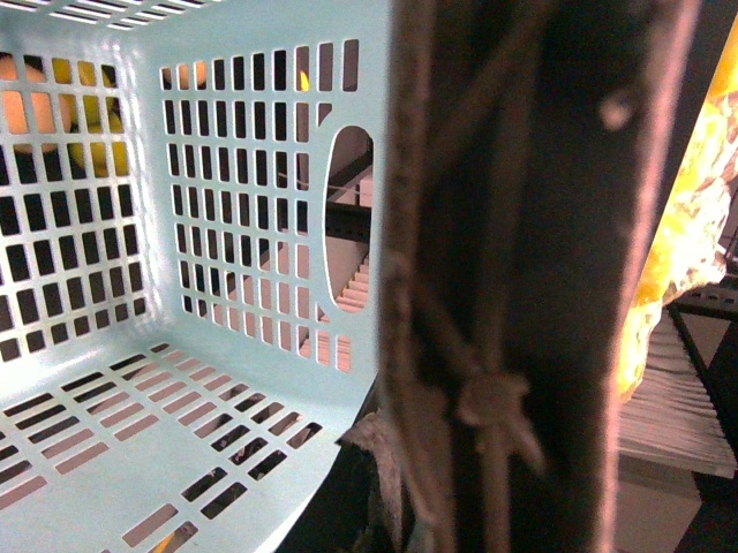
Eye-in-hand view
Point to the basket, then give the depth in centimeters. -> <255, 381>, 31.6 cm
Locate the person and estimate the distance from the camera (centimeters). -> Not in frame.
